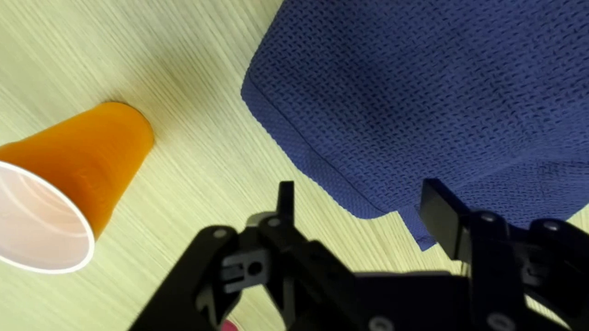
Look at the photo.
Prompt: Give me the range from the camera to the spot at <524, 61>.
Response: 180 millimetres

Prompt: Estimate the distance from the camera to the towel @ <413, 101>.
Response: 201 millimetres

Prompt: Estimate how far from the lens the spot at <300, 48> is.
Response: 203 millimetres

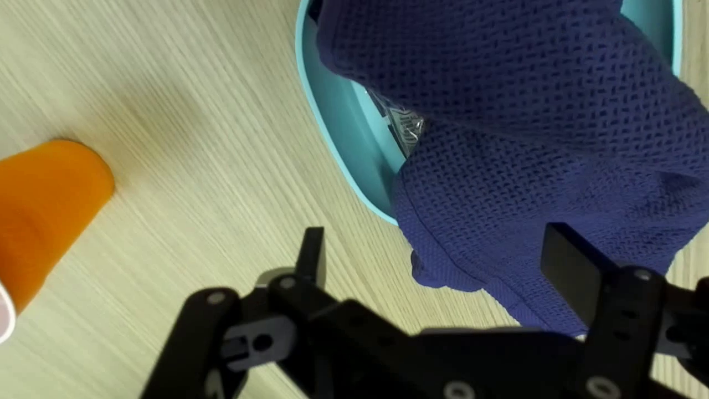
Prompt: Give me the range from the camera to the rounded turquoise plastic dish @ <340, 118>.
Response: 247 millimetres

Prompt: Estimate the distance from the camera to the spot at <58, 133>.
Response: 287 millimetres

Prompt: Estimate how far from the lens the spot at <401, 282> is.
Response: 337 millimetres

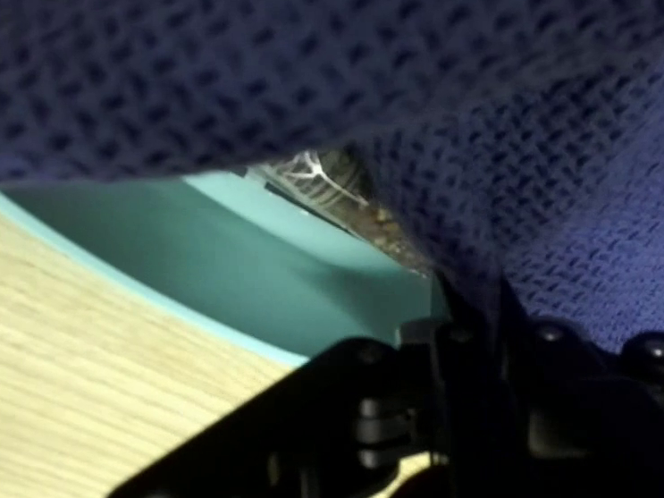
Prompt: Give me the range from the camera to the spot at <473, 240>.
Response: 137 millimetres

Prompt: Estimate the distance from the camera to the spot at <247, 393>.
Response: 227 millimetres

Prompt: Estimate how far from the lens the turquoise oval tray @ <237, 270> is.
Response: 186 millimetres

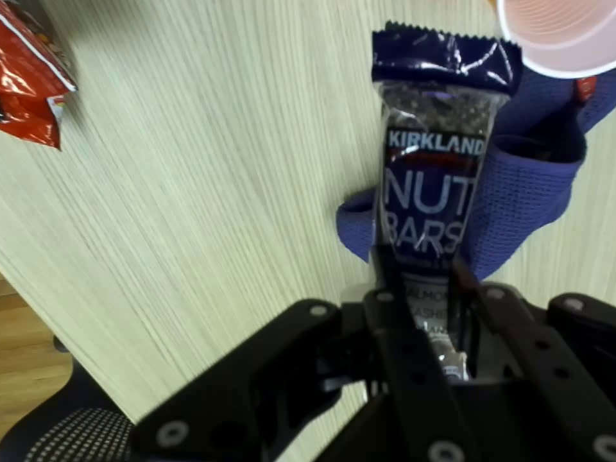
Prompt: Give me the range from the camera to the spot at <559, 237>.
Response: 446 millimetres

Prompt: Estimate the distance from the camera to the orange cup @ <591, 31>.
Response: 244 millimetres

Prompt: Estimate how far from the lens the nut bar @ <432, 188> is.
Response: 142 millimetres

